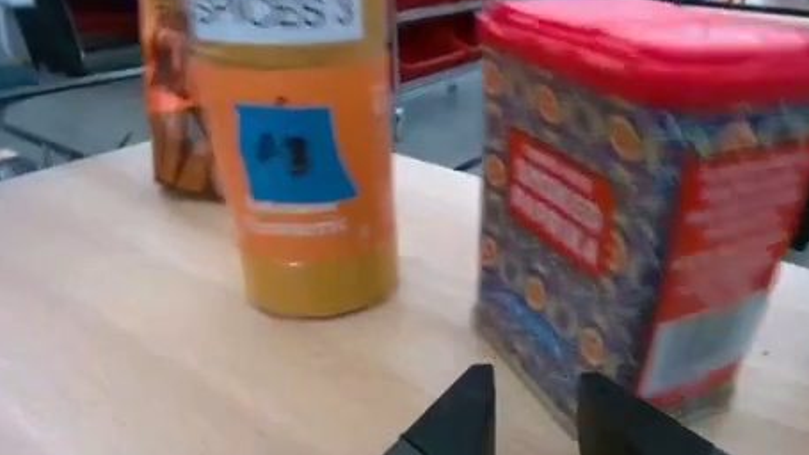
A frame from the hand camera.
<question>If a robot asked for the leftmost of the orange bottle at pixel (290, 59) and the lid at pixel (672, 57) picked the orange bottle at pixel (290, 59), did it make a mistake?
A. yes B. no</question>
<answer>B.</answer>
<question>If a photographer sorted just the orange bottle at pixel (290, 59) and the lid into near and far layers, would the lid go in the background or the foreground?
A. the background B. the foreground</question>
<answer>B.</answer>
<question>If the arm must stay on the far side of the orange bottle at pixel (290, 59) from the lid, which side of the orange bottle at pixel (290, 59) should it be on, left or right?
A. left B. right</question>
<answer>A.</answer>
